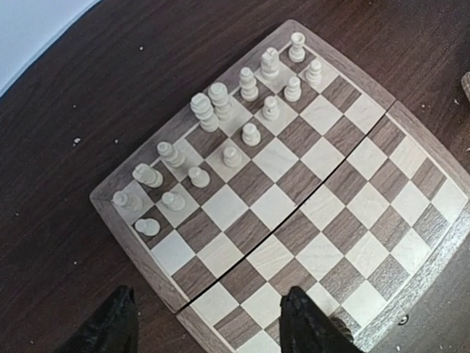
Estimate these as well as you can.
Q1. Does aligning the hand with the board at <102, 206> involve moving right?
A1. no

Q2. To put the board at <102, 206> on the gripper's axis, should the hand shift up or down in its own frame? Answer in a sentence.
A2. In the gripper frame, pointing straight at the board at <102, 206> requires the gripper to move down.

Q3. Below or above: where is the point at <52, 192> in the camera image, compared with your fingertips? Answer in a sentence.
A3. In the camera image, the point at <52, 192> is above the fingertips.

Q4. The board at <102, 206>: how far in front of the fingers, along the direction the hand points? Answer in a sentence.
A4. Ignoring sideways offset, the board at <102, 206> is ahead of the fingertips along the tool axis by 17.1 cm.

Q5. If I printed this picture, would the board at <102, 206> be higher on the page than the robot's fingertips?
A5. Yes.

